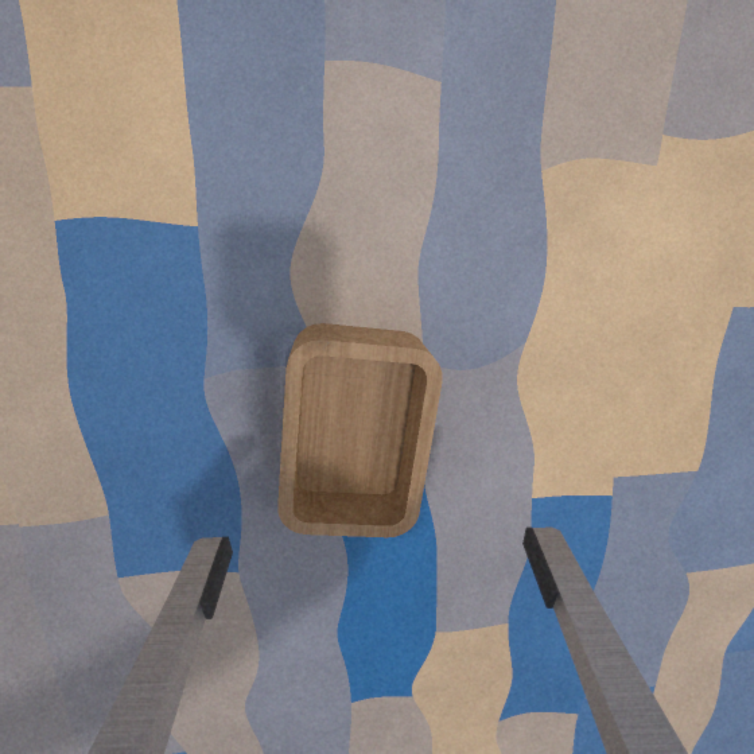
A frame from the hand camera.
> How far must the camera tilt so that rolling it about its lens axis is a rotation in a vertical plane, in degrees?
71
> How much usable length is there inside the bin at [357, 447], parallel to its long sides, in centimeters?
8
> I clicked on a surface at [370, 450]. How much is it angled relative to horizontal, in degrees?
0
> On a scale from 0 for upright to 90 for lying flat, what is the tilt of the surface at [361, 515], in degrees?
0
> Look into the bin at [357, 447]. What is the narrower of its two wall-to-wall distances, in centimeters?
5
